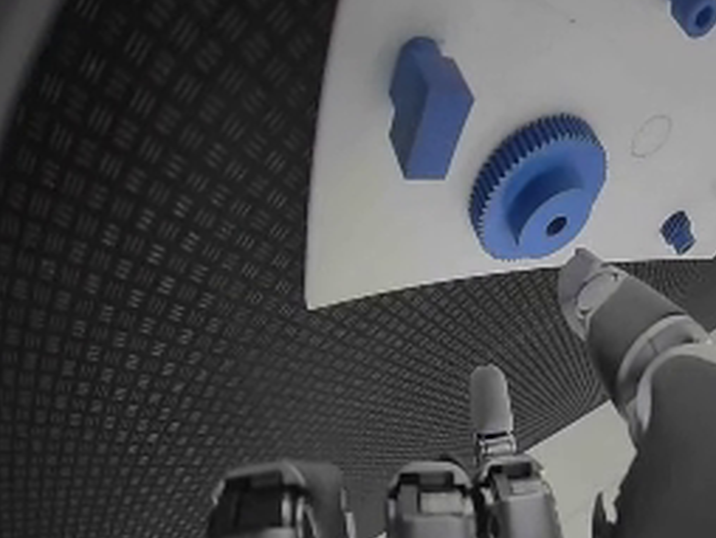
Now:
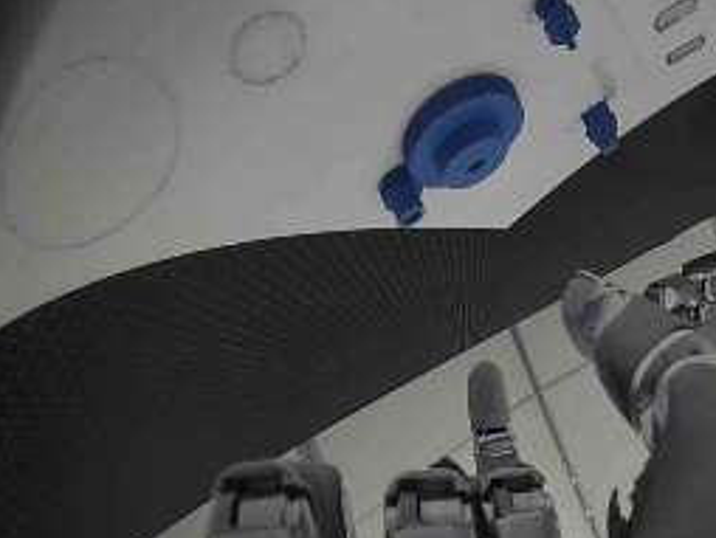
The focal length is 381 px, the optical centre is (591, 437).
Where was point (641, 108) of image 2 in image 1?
out of view
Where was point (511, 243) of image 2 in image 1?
[710, 270]
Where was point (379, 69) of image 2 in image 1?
[691, 146]
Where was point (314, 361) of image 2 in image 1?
[551, 377]
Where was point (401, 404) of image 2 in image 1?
[578, 434]
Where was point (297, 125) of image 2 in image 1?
[639, 180]
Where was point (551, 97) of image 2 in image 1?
out of view
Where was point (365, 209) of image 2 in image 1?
[646, 243]
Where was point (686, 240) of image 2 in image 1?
out of view
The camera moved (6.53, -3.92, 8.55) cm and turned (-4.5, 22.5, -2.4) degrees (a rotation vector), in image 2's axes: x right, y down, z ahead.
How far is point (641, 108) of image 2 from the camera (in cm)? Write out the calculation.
Same point in image 1: out of view, so can't triangulate
Depth ≈ 24.0 cm
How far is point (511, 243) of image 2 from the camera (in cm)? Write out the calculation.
Same point in image 1: (710, 270)
Lens distortion: too large to triangulate
Depth ≈ 40.3 cm
